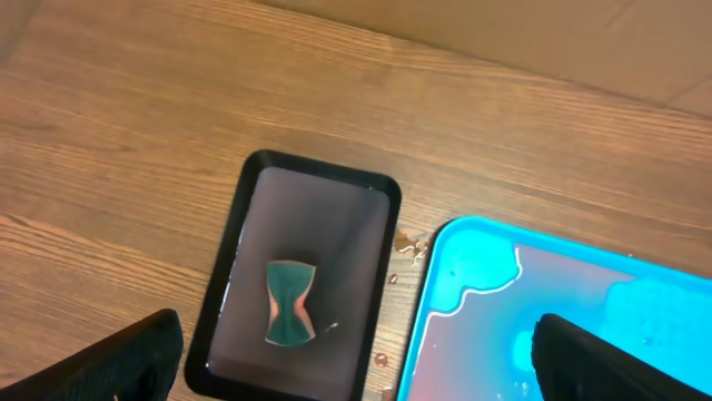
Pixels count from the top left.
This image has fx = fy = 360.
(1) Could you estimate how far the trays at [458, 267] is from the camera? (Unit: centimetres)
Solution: 43.5
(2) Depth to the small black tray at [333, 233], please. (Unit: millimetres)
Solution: 441
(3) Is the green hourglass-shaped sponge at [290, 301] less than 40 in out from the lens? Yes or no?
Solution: Yes.
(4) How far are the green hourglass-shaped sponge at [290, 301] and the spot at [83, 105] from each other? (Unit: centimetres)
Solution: 38.4
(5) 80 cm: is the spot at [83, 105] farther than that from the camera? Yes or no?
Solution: No.
